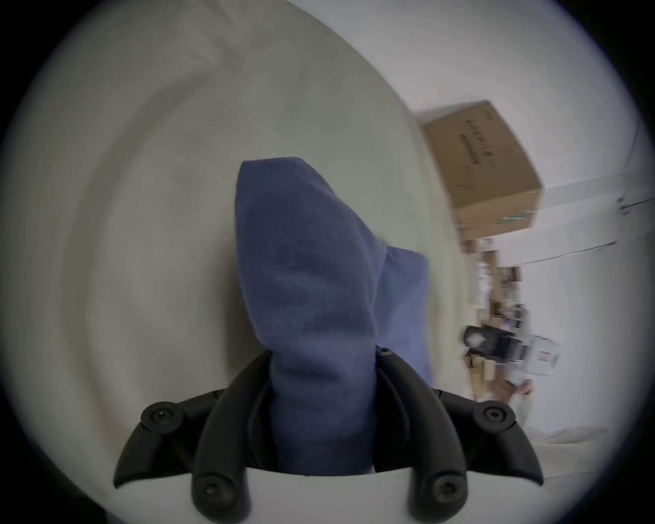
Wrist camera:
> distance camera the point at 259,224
7.4 centimetres
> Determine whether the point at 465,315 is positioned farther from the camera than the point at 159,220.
yes
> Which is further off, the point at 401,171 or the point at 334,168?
the point at 401,171
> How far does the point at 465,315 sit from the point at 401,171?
55.4 centimetres
